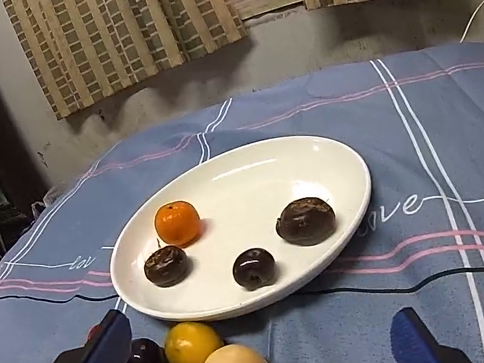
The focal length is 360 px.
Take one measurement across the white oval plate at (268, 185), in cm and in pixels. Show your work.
Real size ≈ 24.1 cm
Opposite edges: (119, 295), (367, 165)
Size in the image = √((367 − 119)² + (295 − 165)²) = 280 px
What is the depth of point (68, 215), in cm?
56.3
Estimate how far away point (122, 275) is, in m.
0.312
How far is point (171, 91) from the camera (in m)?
1.228
